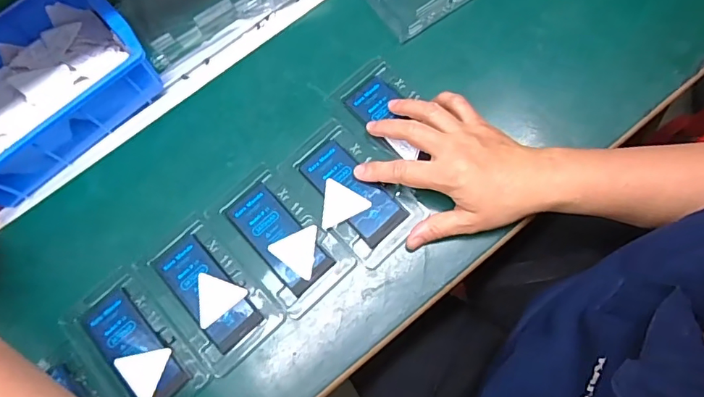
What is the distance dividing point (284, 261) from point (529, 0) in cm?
35.2

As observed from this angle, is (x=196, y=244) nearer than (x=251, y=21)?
Yes

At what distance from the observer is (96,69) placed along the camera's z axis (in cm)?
46.5

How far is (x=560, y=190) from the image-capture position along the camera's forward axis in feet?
1.282

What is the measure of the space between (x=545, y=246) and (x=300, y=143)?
29.6 cm

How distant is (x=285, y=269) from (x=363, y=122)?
0.500 feet

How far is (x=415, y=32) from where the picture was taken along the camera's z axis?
0.478m

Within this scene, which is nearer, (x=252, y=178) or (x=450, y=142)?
(x=450, y=142)

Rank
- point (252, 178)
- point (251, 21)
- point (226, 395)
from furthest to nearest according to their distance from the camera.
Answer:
point (251, 21)
point (252, 178)
point (226, 395)

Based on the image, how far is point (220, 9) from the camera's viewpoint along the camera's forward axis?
47.7cm

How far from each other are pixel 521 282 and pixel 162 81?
0.441 metres

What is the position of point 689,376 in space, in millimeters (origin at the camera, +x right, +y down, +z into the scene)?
(128, 67, 185)

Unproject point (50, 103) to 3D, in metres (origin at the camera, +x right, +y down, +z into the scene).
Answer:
(-0.281, -0.089, 0.455)

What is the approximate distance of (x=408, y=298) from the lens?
1.376 ft

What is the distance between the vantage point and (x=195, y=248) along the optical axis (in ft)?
1.422

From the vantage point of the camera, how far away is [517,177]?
393mm

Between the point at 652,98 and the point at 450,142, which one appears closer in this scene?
the point at 450,142

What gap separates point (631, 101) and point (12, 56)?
0.597 meters

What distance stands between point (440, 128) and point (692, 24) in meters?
0.288

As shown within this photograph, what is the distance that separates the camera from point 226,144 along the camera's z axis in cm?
46.0

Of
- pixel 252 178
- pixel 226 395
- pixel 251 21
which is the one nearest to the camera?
pixel 226 395

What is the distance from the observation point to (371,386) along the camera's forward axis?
59.5cm

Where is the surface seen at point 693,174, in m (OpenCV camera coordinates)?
(0.271, -0.019, 0.384)
